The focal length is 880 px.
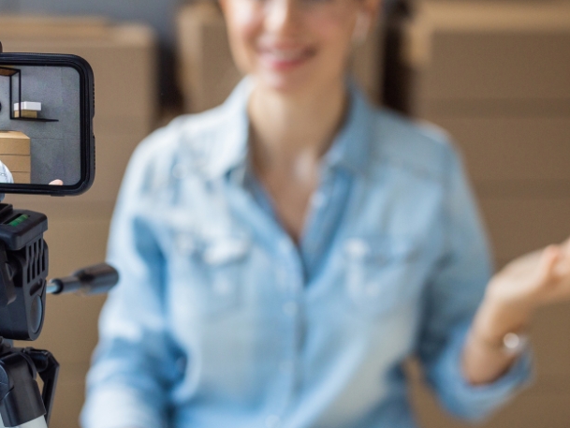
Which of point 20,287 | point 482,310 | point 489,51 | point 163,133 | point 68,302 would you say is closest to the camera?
point 20,287

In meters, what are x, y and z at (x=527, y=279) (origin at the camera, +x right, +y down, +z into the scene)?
(0.22, 0.06, 0.83)

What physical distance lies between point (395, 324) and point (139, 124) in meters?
0.39

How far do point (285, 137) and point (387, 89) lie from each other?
0.82 meters

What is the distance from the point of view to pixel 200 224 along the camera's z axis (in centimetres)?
103

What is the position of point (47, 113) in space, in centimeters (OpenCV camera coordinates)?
(-10, -4, 37)

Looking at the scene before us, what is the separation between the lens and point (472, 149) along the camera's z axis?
169 cm

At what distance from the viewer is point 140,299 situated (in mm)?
995

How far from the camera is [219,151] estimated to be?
1.06m

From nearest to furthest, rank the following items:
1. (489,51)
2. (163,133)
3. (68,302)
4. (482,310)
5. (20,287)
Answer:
(20,287)
(68,302)
(482,310)
(163,133)
(489,51)

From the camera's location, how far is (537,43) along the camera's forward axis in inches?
65.5

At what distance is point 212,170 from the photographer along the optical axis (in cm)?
105

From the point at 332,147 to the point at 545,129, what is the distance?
77 cm

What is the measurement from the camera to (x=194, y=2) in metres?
1.75

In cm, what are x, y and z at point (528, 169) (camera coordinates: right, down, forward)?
(46, -9, 172)

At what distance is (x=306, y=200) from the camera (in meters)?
1.07

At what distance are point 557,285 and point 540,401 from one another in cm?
108

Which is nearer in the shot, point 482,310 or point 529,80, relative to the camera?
point 482,310

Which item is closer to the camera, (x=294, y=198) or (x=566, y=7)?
(x=294, y=198)

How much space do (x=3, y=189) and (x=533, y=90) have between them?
1446mm

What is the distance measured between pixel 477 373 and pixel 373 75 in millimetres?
826

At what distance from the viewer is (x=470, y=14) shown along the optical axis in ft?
5.58
